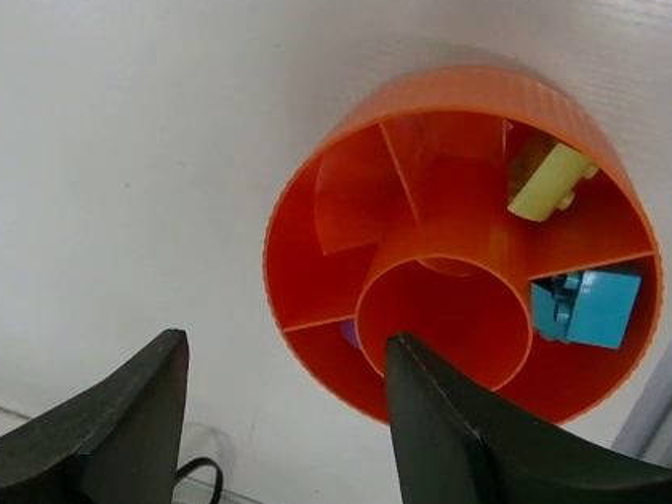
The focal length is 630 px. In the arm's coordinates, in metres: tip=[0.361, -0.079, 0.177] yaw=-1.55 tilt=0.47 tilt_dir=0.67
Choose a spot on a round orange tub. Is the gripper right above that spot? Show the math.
Round orange tub: pixel (392, 236)
Where the gripper would land: (402, 123)
Offset right in the picture ≈ 0.011 m
Offset up in the picture ≈ -0.016 m
Picture right, in the arm's axes = (cos(yaw), sin(yaw)) = (cos(-1.55), sin(-1.55)) = (0.021, -1.000)
Picture up, in the arm's axes = (-sin(yaw), cos(yaw)) = (1.000, 0.021)
Move = offset right · picture right + offset up · picture up = 0.011 · (0.021, -1.000) + (-0.016) · (1.000, 0.021) = (-0.016, -0.011) m
Target = tip + move = (0.361, -0.079) + (-0.016, -0.011) = (0.345, -0.090) m
Distance to move = √((-0.016)² + (-0.011)²) = 0.019 m
Lined up (within 0.02 m)? 0.019 < 0.02, so yes
